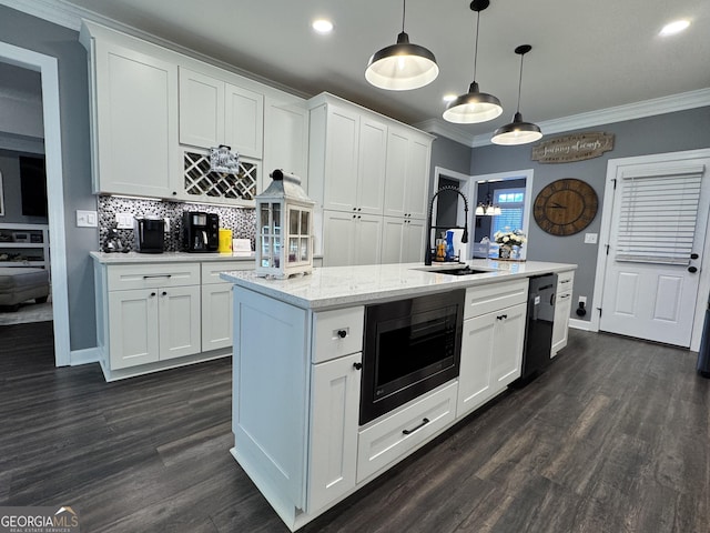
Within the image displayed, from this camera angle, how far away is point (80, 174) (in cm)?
259

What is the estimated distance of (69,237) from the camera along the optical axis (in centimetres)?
257

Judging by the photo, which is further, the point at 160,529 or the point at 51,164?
the point at 51,164

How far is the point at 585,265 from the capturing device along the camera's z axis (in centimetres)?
429

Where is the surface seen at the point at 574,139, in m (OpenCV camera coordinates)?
(2.91, -1.69, 4.34)

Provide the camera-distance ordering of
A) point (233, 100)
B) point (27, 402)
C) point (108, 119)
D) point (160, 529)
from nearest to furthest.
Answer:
point (160, 529) < point (27, 402) < point (108, 119) < point (233, 100)

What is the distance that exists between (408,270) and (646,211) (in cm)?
359

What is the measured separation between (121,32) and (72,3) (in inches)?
15.8

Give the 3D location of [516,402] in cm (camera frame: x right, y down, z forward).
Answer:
(116, 98, 235)

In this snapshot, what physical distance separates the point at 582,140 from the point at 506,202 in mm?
3811

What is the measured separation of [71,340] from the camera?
8.69 ft

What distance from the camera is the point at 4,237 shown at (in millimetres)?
5527

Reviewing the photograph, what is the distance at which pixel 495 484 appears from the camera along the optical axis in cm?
154

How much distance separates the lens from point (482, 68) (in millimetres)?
3158

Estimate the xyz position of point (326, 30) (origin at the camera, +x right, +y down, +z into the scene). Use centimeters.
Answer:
(-23, -192, 265)

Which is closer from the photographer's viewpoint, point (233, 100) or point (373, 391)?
point (373, 391)

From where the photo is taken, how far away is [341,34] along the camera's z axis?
107 inches

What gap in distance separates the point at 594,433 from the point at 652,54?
10.4ft

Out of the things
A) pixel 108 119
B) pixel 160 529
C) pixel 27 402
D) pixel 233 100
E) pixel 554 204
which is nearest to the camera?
pixel 160 529

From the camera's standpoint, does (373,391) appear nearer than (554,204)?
Yes

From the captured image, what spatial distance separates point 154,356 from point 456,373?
7.29 ft

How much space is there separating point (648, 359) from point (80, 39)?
19.0 ft

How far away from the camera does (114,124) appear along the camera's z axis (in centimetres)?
246
